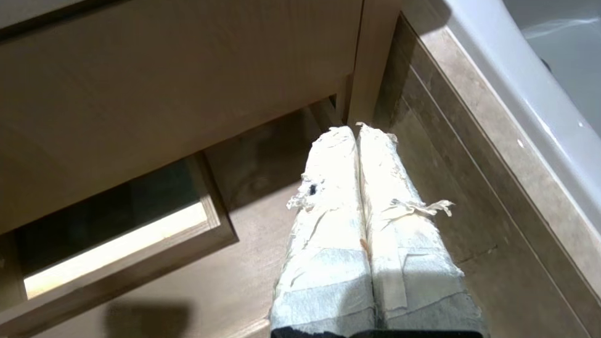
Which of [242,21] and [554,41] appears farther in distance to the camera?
[554,41]

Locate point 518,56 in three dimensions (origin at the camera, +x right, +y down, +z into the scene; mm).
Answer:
(268, -139, 472)

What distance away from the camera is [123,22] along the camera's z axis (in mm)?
344

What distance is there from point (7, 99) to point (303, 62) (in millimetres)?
321

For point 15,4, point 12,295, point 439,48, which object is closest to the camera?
point 15,4

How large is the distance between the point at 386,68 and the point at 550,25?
0.481 m

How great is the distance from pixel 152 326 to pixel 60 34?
555 millimetres

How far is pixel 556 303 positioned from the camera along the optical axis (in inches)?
18.33

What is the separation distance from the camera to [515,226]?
1.579 ft

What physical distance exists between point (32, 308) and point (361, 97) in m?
0.623

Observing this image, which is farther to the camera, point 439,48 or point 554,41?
point 554,41

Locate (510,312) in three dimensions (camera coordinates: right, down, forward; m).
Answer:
(0.323, 0.221, 0.592)

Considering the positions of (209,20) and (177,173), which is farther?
(177,173)

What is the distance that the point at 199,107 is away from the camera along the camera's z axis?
0.508 metres

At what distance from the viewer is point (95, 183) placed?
557 millimetres

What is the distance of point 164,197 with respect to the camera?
79.0cm

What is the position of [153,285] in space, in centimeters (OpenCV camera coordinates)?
(-26.8, 21.2, 73.9)

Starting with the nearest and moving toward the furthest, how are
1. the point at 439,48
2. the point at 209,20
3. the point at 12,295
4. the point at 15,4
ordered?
the point at 15,4, the point at 209,20, the point at 439,48, the point at 12,295

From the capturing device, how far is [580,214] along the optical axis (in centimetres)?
42.0

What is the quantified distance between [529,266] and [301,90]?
390 mm

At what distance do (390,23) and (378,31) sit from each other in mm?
18

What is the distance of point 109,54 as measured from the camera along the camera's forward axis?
36.9 cm

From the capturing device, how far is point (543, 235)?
43.6cm
